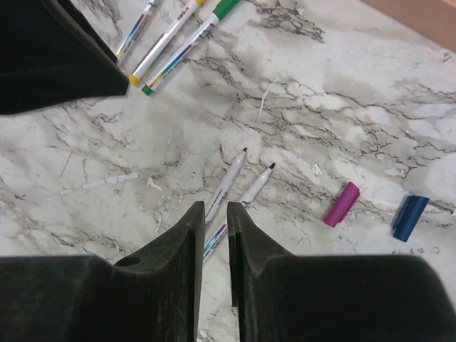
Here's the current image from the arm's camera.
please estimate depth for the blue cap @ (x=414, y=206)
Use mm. That's 232 millimetres.
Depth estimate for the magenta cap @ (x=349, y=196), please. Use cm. The magenta cap @ (x=349, y=196) sits about 24.0 centimetres away.
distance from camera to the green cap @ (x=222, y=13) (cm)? It's 26.1 centimetres away.
